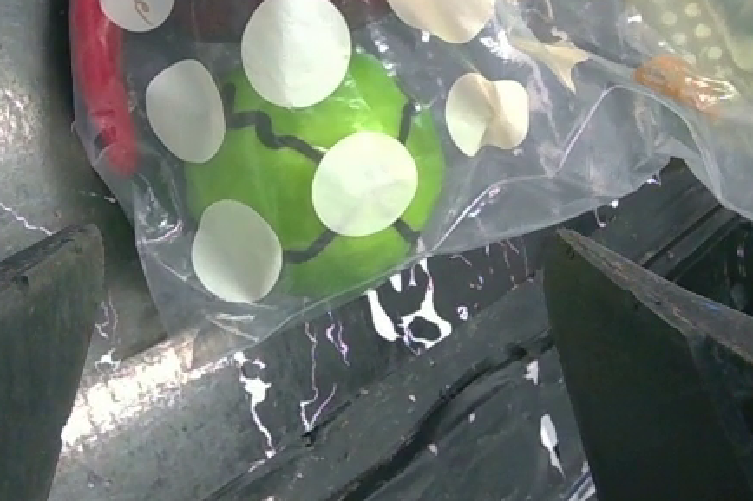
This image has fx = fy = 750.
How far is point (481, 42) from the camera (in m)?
0.188
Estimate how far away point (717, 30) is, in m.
0.188
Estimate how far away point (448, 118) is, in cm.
19.7
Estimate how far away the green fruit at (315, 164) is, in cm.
20.6
